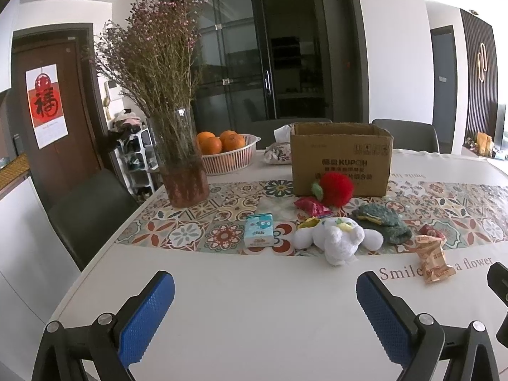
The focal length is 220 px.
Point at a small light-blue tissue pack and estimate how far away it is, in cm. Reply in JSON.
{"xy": [259, 230], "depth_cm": 39.2}
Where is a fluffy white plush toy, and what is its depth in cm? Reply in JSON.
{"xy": [334, 239], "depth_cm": 30.0}
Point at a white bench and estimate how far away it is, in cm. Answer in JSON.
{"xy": [254, 325], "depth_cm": 26.5}
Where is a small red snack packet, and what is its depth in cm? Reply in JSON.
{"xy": [313, 206], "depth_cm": 44.5}
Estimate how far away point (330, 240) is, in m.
0.305
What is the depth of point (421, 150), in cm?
79.0
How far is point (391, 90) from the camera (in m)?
1.274
